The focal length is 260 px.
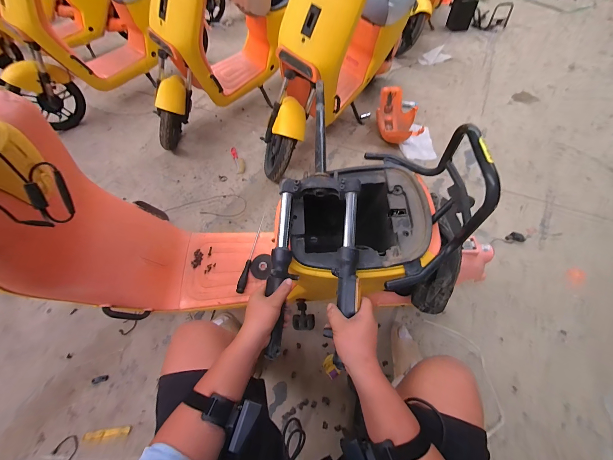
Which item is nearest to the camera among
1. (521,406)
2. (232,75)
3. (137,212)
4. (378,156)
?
(378,156)

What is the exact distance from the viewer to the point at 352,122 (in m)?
1.820

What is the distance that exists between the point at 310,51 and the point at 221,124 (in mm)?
1006

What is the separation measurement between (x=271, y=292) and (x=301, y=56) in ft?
3.337

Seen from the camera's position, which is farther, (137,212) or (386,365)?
(386,365)

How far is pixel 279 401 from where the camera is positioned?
90.8 centimetres

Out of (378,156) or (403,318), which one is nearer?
(378,156)

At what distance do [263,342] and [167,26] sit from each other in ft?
4.954

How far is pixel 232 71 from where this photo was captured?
1783 mm

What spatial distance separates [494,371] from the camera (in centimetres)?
97.3

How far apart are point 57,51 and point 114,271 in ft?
5.637

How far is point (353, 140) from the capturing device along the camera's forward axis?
68.25 inches

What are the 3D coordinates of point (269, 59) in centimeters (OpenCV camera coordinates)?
(-25.3, -116.1, 180.0)

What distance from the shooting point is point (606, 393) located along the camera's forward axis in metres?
0.966

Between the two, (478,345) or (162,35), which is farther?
(162,35)

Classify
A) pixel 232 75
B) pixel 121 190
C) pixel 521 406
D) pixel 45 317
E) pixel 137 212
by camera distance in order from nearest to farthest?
pixel 137 212 < pixel 521 406 < pixel 45 317 < pixel 121 190 < pixel 232 75

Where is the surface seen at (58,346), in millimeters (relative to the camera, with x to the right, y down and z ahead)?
(-898, 421, 958)

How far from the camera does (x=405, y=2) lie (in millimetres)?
1483

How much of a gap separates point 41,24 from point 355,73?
5.688 ft

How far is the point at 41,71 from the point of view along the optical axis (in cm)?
151.1

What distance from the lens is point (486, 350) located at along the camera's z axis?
1.022 metres

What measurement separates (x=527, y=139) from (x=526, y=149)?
0.541 ft

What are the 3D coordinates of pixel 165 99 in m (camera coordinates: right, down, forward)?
(-0.748, -0.691, 1.399)
